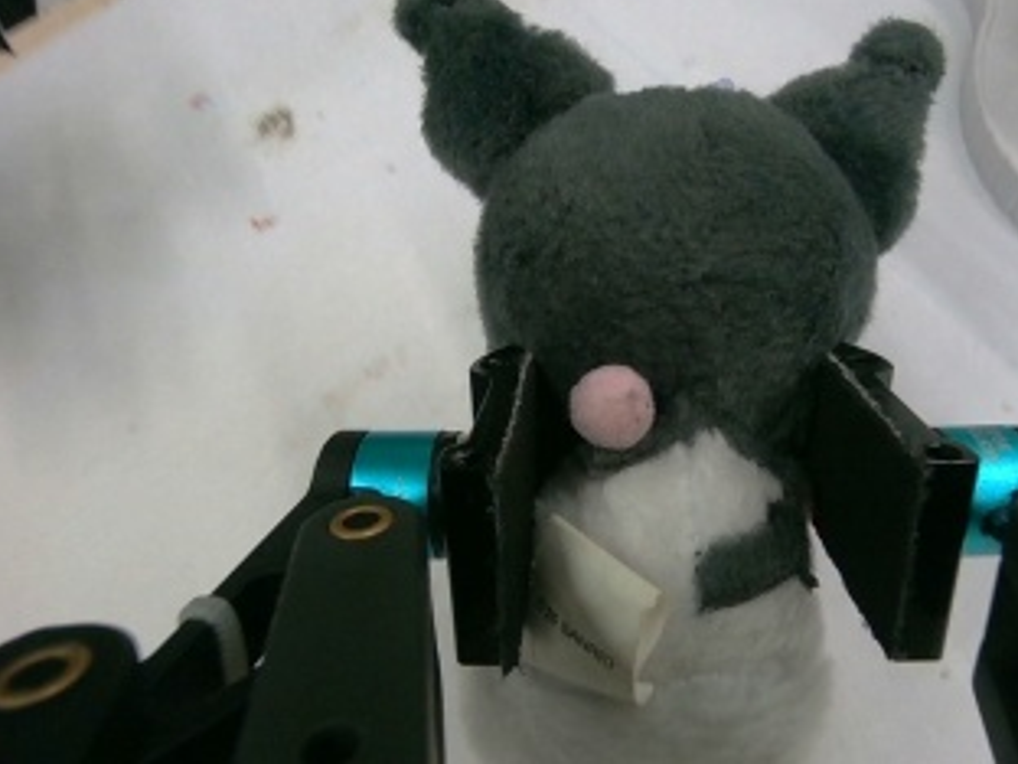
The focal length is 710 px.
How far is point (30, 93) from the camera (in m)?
0.35
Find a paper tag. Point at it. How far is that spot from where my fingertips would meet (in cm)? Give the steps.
Where the fingertips would meet: pixel (655, 426), depth ≈ 11.2 cm
Paper tag: pixel (595, 608), depth ≈ 8.3 cm
Ahead = object depth - fingertip depth = 8.3 - 11.2 = -2.9 cm
Right of the fingertips ≈ -0.9 cm
Down from the fingertips ≈ 1.9 cm
Total distance = √(ahead² + right² + down²) = √((-2.9)² + (-0.9)² + 1.9²) = 3.6 cm
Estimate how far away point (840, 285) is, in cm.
9.3
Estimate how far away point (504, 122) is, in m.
0.10
